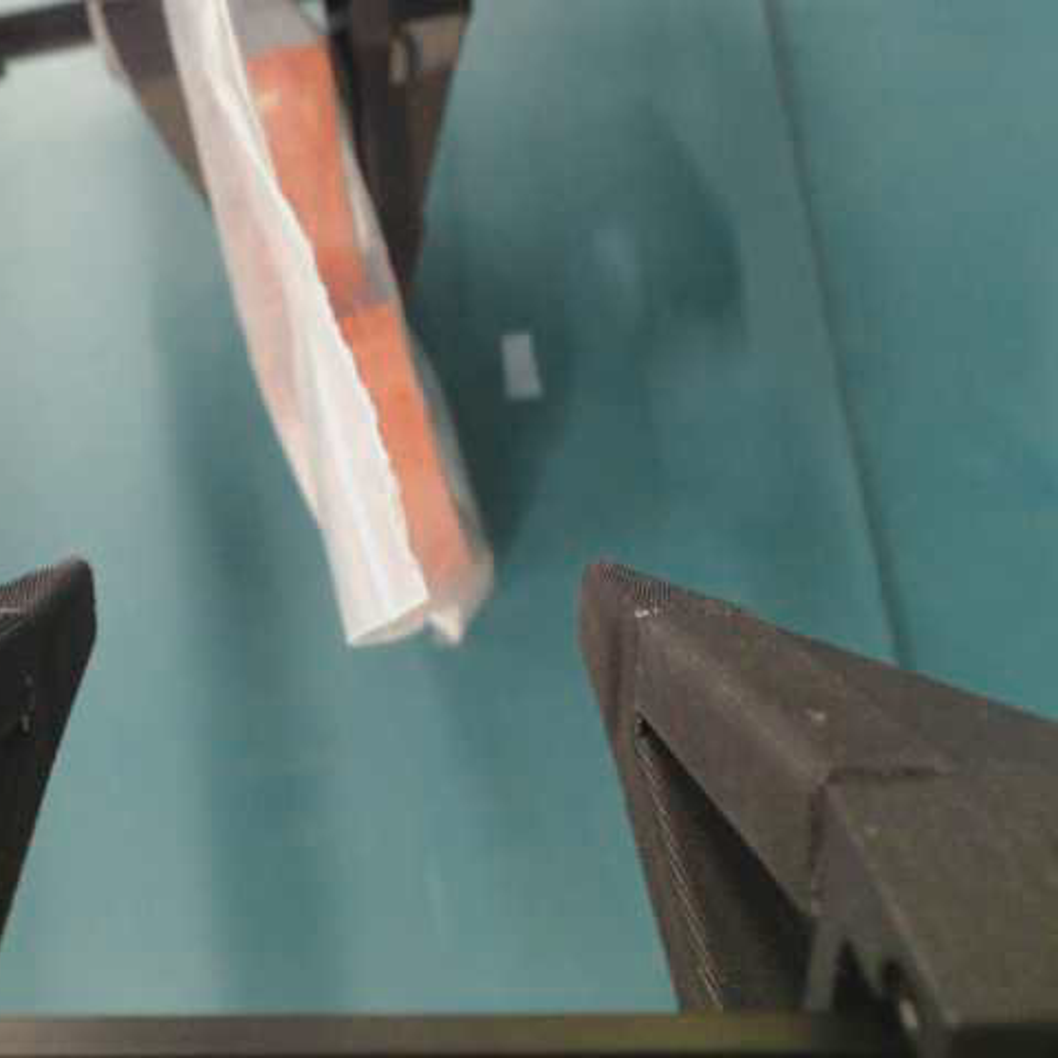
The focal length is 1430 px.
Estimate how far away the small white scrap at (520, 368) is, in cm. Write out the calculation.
Real span ≈ 2.0 cm
Edge pixels: (516, 331), (524, 401)
Apparent span = √((524 − 516)² + (401 − 331)²) = 70 px
Distance = focal length × real span ÷ apparent span = 1430 × 2.0 ÷ 70 = 40.9 cm
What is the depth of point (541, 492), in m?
0.392
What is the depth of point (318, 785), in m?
0.381
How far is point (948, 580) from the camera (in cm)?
38.2
